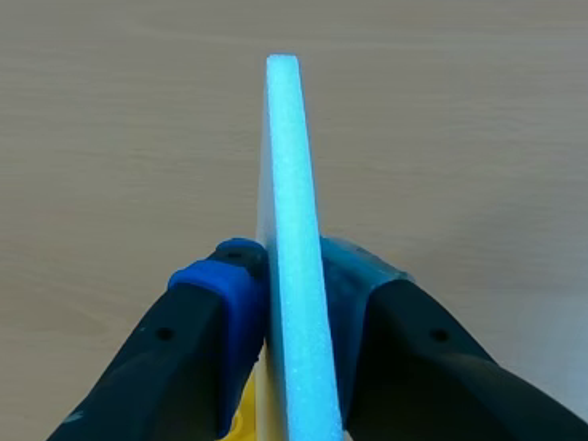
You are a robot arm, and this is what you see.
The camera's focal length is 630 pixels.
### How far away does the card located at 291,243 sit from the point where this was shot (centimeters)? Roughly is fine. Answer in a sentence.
Seen from the camera, the card located at 291,243 lies at a depth of 9 cm.

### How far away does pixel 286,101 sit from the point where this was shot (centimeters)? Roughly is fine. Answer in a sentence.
Seen from the camera, pixel 286,101 lies at a depth of 11 cm.

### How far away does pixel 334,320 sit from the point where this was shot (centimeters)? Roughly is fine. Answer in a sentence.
Seen from the camera, pixel 334,320 lies at a depth of 10 cm.

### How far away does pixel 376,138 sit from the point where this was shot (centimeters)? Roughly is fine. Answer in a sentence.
Seen from the camera, pixel 376,138 lies at a depth of 24 cm.

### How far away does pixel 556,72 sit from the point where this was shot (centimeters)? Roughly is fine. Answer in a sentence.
Seen from the camera, pixel 556,72 lies at a depth of 25 cm.

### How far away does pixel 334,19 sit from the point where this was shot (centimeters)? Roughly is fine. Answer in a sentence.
Seen from the camera, pixel 334,19 lies at a depth of 28 cm.

